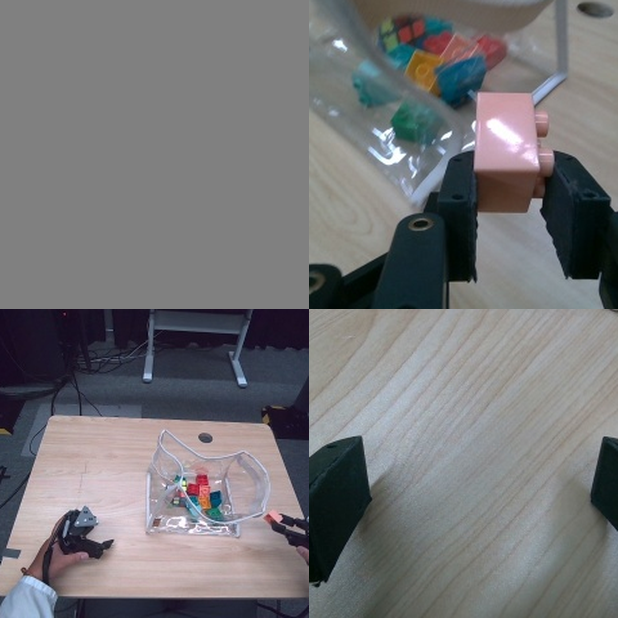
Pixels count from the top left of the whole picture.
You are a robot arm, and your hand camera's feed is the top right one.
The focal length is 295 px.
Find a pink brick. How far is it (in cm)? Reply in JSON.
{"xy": [508, 153], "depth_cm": 8.7}
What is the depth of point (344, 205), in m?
0.202
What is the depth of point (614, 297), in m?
0.066
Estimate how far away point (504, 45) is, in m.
0.317
